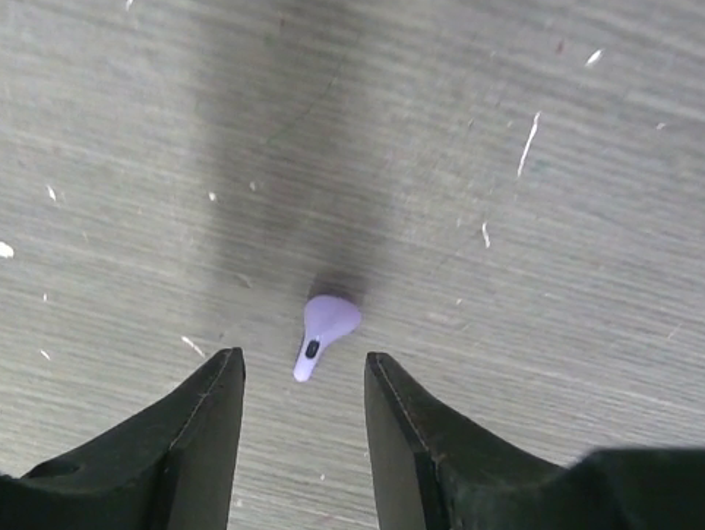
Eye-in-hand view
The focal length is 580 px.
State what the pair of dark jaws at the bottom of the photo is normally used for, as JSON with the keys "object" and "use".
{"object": "gripper jaws", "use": "grasping and holding objects"}

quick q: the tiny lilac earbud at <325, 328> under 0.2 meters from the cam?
Yes.

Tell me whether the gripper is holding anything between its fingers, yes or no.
No, nothing is gripped.

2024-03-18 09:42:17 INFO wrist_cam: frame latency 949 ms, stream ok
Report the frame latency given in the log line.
949 ms

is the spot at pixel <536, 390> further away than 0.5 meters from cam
No.

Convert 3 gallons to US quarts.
Three US gallons is equal to 12 US quarts.

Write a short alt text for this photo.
A small purple object with a rounded head and a narrow stem lies on a scuffed grey surface between two dark gripper fingers.

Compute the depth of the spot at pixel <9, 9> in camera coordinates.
Looking through the camera, the spot at pixel <9, 9> is about 0.134 meters away.

